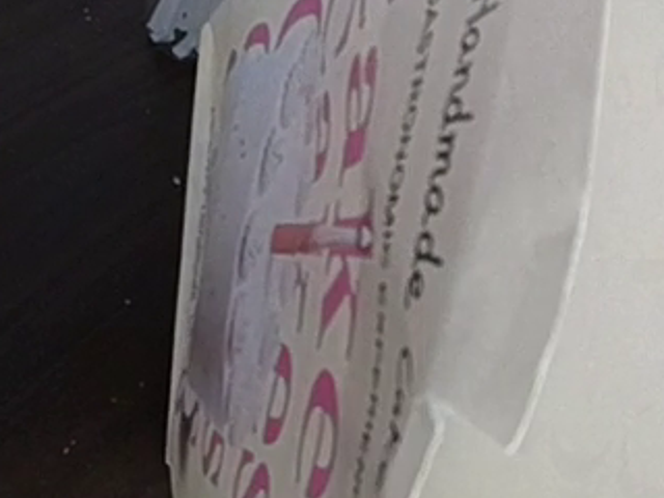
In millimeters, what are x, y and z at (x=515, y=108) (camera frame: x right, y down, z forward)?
(23, -18, 85)

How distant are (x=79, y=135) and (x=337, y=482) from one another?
332 mm

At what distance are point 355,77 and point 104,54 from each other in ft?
1.121

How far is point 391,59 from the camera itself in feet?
0.380

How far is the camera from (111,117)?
39.9 centimetres

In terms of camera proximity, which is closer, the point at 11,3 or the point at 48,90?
the point at 48,90

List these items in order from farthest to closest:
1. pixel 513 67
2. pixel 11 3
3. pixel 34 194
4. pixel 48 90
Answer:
1. pixel 11 3
2. pixel 48 90
3. pixel 34 194
4. pixel 513 67

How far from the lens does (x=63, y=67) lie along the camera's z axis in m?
0.409

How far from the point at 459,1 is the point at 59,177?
0.321 metres

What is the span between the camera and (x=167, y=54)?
0.432m

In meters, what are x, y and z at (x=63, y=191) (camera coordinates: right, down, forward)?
(-0.148, -0.034, 0.368)

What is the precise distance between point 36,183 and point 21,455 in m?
0.154

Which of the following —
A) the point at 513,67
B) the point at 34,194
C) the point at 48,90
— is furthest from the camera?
the point at 48,90

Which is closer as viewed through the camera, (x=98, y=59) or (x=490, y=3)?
(x=490, y=3)

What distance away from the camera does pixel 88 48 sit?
1.382 feet

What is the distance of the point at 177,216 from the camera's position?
14.82 inches

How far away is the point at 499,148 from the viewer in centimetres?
8.6

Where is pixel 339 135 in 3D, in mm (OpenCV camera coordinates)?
(2, -21, 131)

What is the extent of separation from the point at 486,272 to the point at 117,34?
41.0 centimetres

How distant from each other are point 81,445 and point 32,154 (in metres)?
0.173

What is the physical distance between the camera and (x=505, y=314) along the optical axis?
0.265 ft

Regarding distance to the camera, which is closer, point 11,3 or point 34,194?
point 34,194

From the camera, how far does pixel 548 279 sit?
0.077 metres
